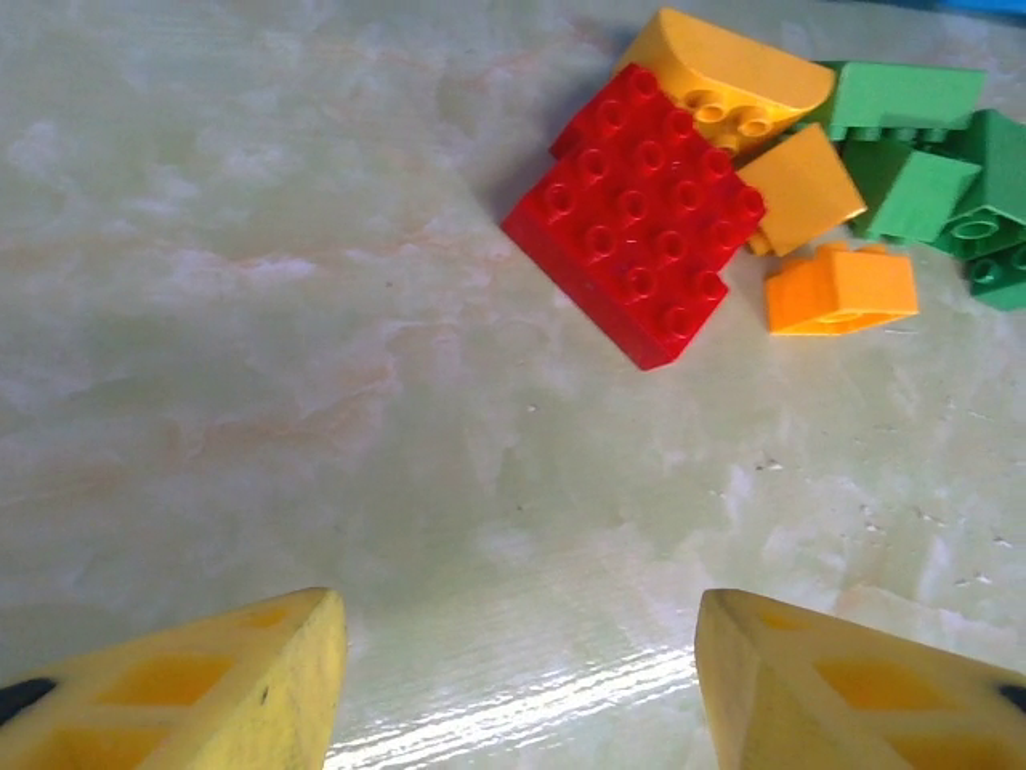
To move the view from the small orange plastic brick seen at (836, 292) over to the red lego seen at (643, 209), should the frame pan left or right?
left
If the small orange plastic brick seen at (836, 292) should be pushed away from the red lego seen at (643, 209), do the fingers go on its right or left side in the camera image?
left
